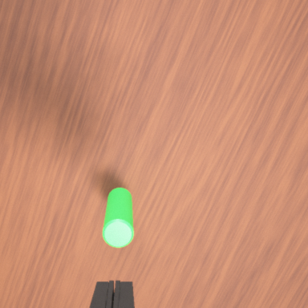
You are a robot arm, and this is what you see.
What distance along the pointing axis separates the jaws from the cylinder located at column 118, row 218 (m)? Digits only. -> 0.076
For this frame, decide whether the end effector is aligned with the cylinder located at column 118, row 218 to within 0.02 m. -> yes
